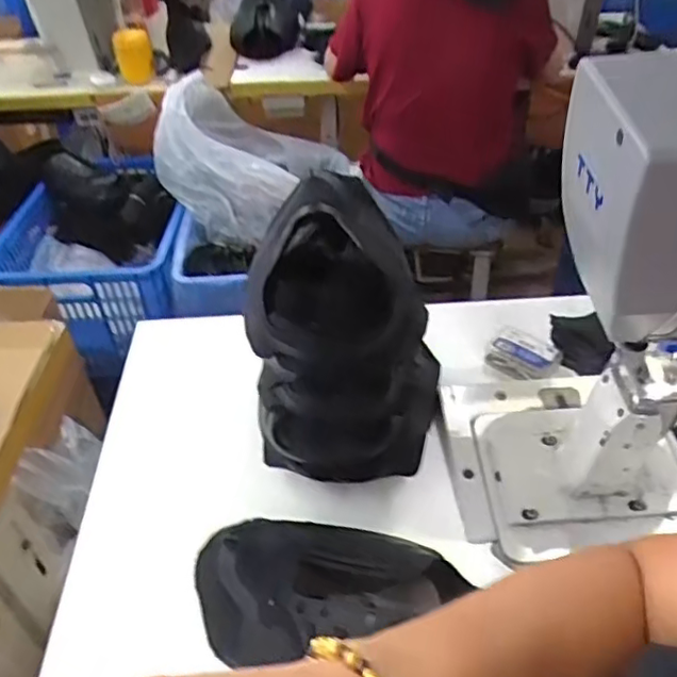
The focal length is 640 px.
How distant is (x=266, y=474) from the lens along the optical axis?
71.7 cm

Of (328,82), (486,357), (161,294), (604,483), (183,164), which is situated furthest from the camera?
(328,82)

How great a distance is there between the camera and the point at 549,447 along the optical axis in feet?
2.25

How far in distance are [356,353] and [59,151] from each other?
4.782 feet

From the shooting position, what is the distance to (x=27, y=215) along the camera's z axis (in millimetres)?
1651

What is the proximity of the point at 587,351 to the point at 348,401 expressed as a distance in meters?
0.34

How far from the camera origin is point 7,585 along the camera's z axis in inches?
37.78

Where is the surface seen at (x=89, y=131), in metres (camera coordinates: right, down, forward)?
(-0.744, -0.620, 1.917)

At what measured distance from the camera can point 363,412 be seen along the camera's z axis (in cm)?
63.6

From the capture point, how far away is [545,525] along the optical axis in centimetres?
63.9

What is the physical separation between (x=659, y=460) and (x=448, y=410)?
228 millimetres

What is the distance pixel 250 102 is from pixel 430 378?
4.760ft

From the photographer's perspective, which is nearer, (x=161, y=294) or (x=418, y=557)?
(x=418, y=557)

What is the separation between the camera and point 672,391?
54.3 cm

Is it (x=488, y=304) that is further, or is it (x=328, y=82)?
(x=328, y=82)

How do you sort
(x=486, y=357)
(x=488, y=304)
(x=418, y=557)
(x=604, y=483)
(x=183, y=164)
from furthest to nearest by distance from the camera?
1. (x=183, y=164)
2. (x=488, y=304)
3. (x=486, y=357)
4. (x=604, y=483)
5. (x=418, y=557)

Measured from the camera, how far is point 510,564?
62.6 cm

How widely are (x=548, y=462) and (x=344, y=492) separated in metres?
0.22

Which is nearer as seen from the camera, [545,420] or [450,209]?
[545,420]

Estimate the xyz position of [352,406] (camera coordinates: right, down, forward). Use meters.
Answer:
(0.014, 0.066, 0.626)

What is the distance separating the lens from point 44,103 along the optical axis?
1.82 m

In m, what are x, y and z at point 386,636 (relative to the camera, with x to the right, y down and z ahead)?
(0.019, 0.116, 0.251)

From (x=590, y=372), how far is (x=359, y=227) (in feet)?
1.17
